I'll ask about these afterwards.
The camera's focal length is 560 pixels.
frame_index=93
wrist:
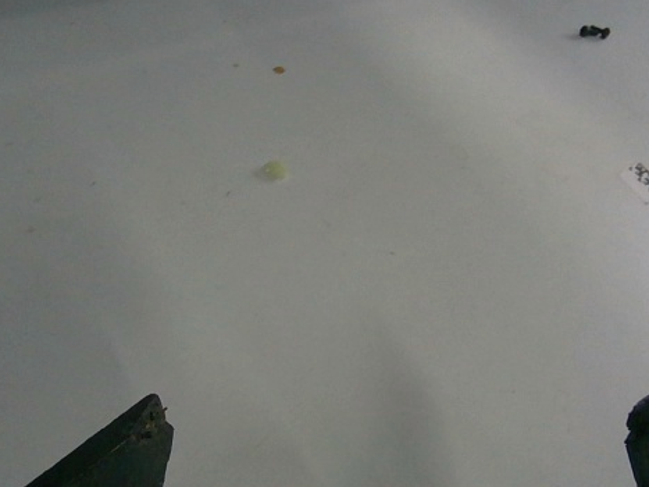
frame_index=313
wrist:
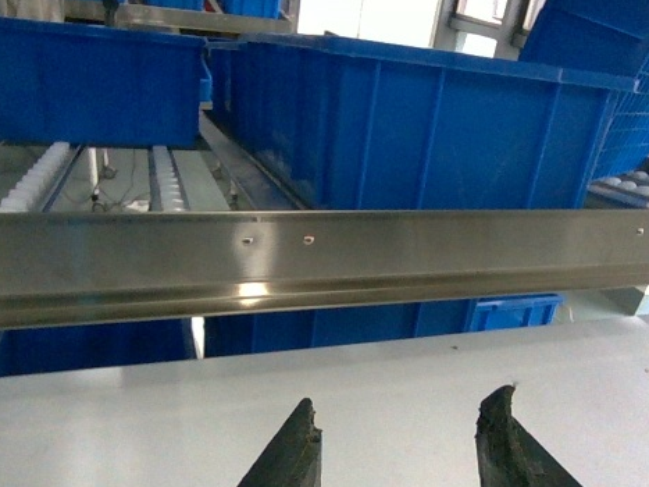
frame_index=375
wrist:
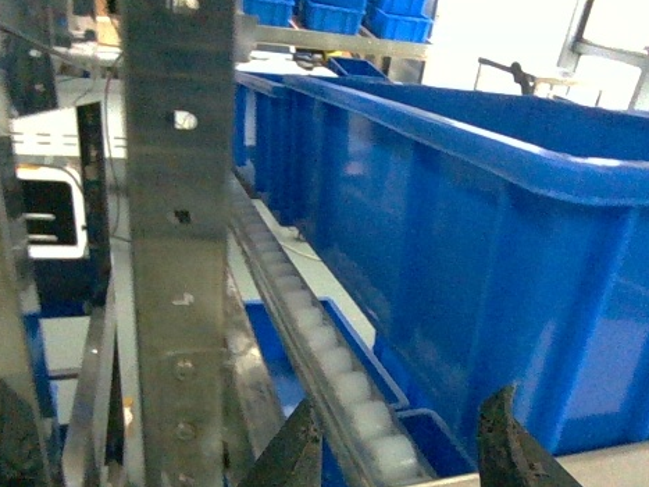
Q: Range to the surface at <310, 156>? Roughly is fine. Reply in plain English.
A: The surface at <310, 156> has a depth from the camera of 55 cm.
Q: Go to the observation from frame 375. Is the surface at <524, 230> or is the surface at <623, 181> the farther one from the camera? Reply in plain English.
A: Of the surface at <524, 230> and the surface at <623, 181>, the one with the larger depth is the surface at <524, 230>.
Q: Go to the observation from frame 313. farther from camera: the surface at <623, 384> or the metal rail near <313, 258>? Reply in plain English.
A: For the surface at <623, 384> versus the metal rail near <313, 258>, the deeper object is the surface at <623, 384>.
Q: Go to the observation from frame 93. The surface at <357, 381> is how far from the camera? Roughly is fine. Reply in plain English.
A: The distance between the camera and the surface at <357, 381> comes out to 17 cm.
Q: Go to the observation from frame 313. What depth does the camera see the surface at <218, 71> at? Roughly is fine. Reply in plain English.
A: The surface at <218, 71> appears at a camera distance of 106 cm.
